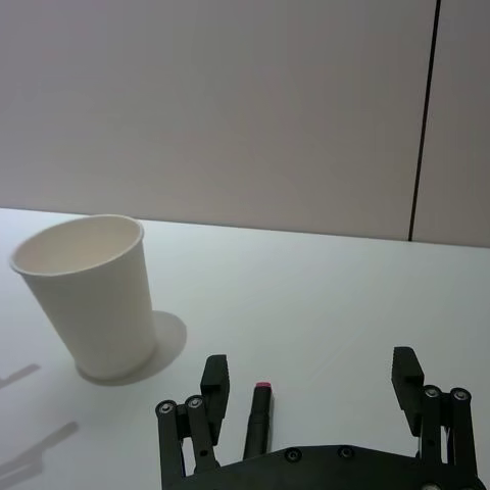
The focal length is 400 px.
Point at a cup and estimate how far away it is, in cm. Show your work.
Position in the image: (70, 255)
Endpoints: (61, 224), (149, 356)
Size in pixels = sqrt((149 - 61)^2 + (356 - 224)^2) = 159 px
Physical size ≈ 12.9 cm
Distance from the camera = focal length * physical size / size in pixels = 400 * 12.9 / 159 = 32.5 cm
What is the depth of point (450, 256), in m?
0.470
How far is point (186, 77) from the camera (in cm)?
45.3
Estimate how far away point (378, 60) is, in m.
0.407
